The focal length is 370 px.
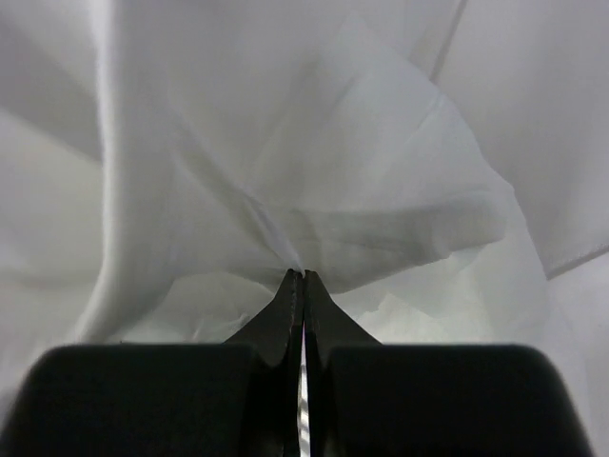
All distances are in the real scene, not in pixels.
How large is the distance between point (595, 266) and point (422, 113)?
0.482 feet

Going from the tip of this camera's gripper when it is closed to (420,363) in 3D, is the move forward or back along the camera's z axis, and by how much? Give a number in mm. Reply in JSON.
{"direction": "back", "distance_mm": 116}

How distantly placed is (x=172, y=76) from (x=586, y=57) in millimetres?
235

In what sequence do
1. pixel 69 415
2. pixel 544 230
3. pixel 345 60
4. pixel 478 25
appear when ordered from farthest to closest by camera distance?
pixel 478 25, pixel 544 230, pixel 345 60, pixel 69 415

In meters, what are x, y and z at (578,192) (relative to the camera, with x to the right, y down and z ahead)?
(0.159, -0.024, 0.218)

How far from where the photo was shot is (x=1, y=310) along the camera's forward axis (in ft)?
0.618

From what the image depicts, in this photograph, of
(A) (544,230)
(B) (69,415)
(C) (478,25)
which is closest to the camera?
(B) (69,415)

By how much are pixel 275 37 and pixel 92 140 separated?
0.102 m

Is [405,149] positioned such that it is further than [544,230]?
No

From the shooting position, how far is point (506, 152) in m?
0.240

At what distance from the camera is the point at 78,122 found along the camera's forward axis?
0.585 feet

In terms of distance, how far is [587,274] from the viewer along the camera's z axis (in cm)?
21.3

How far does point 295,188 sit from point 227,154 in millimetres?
32

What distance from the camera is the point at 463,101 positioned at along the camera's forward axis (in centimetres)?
25.5

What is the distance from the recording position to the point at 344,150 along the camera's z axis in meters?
0.150

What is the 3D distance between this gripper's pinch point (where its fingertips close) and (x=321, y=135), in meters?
0.059

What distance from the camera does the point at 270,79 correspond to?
0.154 meters

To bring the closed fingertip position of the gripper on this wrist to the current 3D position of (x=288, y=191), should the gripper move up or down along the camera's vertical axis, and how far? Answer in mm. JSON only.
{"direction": "up", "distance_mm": 37}

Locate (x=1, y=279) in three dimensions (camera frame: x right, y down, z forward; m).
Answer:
(-0.156, 0.024, 0.187)

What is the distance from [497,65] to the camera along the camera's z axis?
245 millimetres

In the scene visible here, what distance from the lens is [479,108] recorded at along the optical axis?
0.819 ft

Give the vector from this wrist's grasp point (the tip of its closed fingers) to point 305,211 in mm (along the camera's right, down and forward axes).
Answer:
(1, -28, 8)

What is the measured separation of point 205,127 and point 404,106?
0.084 meters

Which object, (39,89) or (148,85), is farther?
(39,89)

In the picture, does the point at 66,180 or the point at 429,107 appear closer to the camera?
the point at 429,107

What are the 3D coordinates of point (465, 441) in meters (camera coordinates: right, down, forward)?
(0.013, 0.017, 0.029)

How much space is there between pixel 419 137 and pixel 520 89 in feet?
0.439
